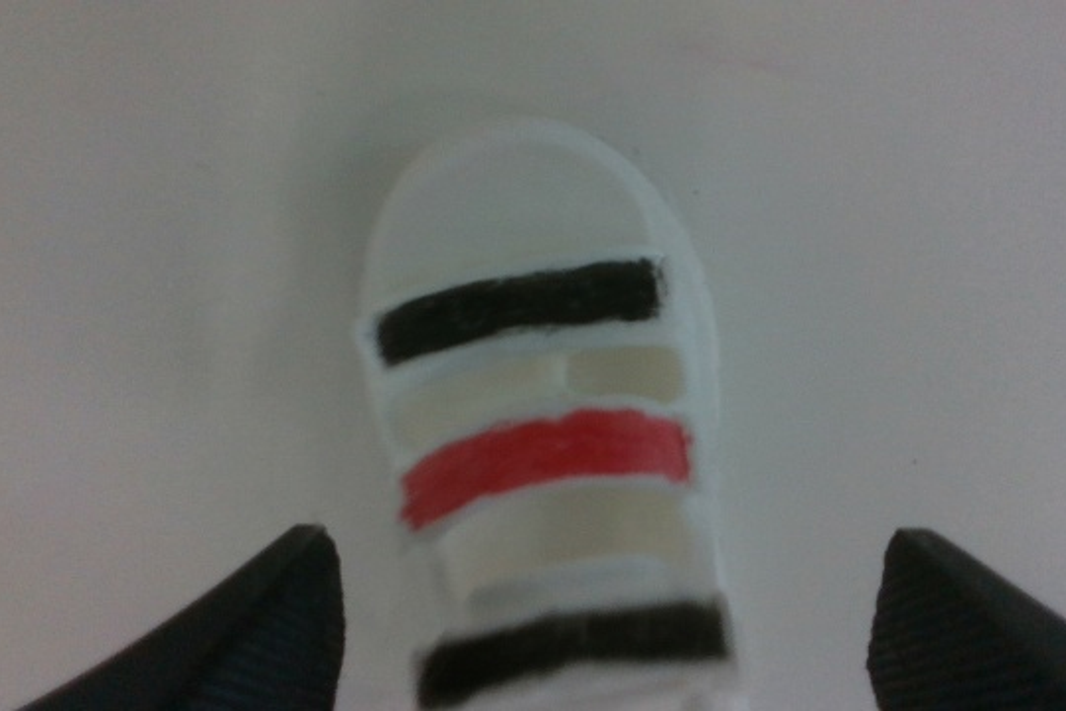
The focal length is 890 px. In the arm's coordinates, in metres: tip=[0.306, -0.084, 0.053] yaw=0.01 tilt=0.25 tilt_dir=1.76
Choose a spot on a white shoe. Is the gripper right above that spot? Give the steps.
White shoe: at (535, 427)
Where the gripper would land: (602, 600)
Gap right in the image ≈ -0.009 m
Gap up in the image ≈ 0.023 m
Image right, in the arm's axes = (cos(yaw), sin(yaw)) = (cos(0.01), sin(0.01)) = (1.000, 0.010)
Image up, in the arm's axes = (-sin(yaw), cos(yaw)) = (-0.010, 1.000)
Move = gap right × image right + gap up × image up = -0.009 × (1.000, 0.010) + 0.023 × (-0.010, 1.000) = (-0.009, 0.023) m
Target = tip + move = (0.306, -0.084) + (-0.009, 0.023) = (0.297, -0.061) m
Length of the move = √((-0.009)² + 0.023²) = 0.025 m
Lined up (within 0.02 m)? 0.025 ≥ 0.02, so no
